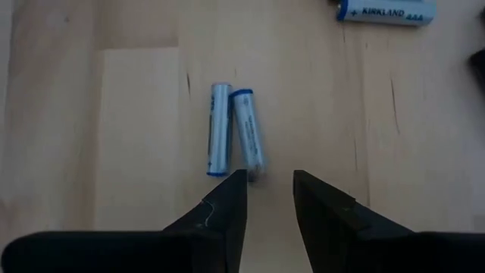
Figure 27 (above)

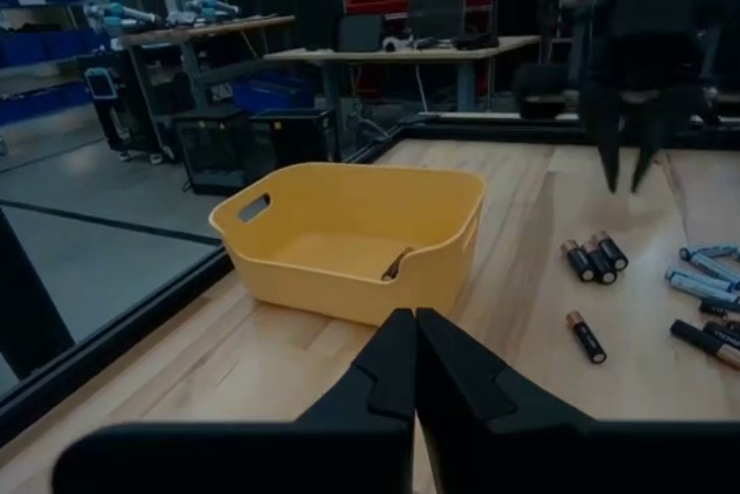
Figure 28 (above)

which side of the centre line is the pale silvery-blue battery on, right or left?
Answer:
Right
